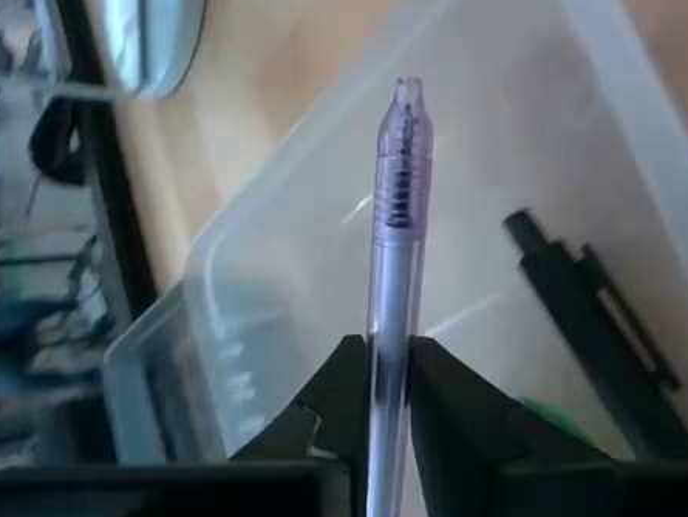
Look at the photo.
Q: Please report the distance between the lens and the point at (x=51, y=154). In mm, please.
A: 325 mm
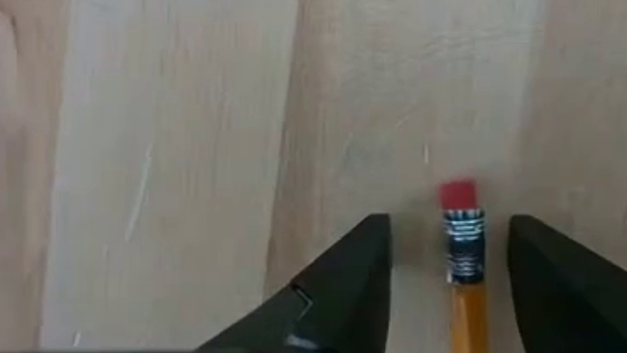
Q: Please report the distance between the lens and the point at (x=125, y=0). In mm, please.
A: 112 mm
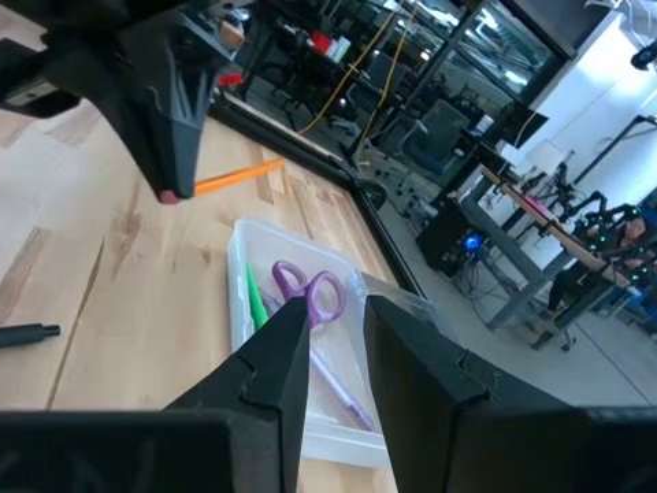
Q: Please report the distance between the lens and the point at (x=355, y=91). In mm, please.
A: 3987 mm
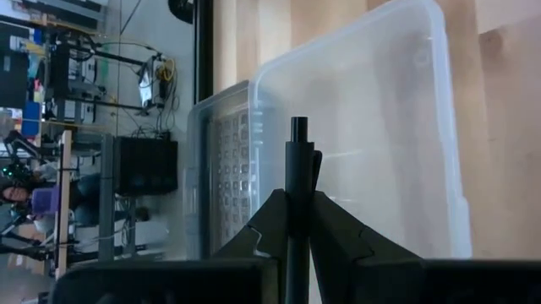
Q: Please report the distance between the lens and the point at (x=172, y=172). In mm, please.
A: 2284 mm
